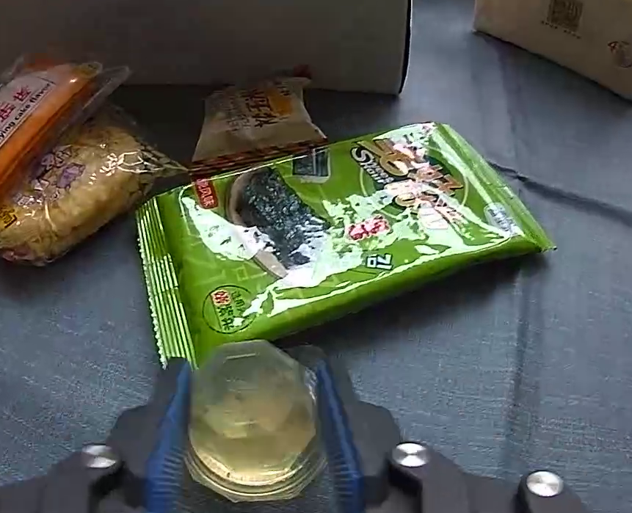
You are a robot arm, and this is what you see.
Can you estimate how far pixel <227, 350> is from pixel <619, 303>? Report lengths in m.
0.152

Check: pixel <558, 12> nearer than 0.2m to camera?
No.

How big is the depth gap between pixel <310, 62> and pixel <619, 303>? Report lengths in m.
0.073

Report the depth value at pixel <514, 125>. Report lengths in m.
0.220

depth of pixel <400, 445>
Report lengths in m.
0.086

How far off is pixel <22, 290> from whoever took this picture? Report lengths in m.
0.156

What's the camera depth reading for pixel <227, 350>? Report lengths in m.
0.117

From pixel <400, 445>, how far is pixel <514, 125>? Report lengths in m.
0.194

